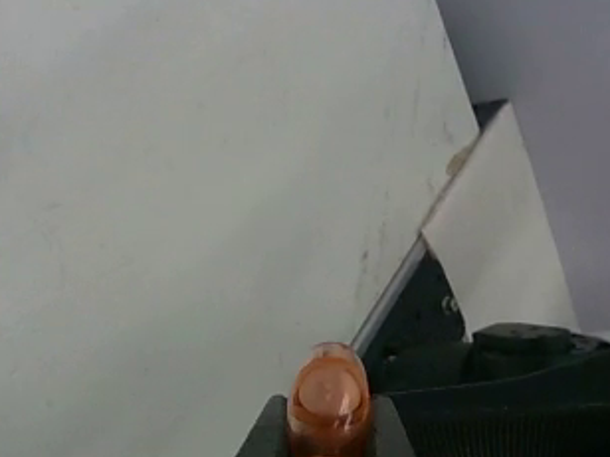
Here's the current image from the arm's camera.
### Estimate how far from the lens pixel (587, 456) is. No need to be exact.
Relative to the camera, pixel (587, 456) sits at a depth of 17 centimetres.

### Estimate how far from the lens pixel (589, 394) is. No need to be exact.
Relative to the camera, pixel (589, 394) sits at a depth of 15 centimetres.

### Estimate how far from the lens pixel (96, 123) is. No need to be exact.
Relative to the camera, pixel (96, 123) sits at a depth of 34 centimetres.

### Estimate how far from the lens pixel (78, 149) is. No need to be exact.
Relative to the camera, pixel (78, 149) sits at a depth of 33 centimetres.

### Estimate how far from the lens pixel (573, 323) is. No need to be exact.
Relative to the camera, pixel (573, 323) sits at a depth of 76 centimetres.

